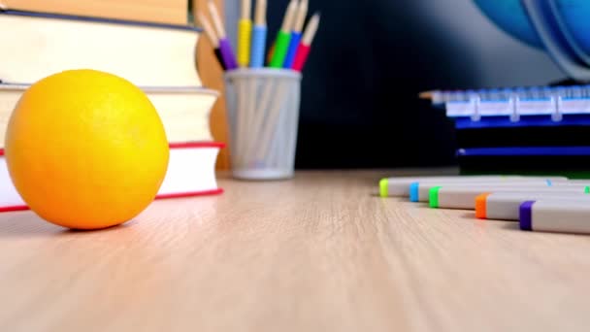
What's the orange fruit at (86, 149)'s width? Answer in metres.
0.085 metres
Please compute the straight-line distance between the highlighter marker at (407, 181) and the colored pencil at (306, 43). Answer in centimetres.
21.9 centimetres
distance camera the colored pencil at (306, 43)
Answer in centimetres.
73.7 centimetres
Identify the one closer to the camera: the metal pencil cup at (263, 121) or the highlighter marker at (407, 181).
the highlighter marker
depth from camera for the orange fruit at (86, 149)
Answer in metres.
0.448 metres
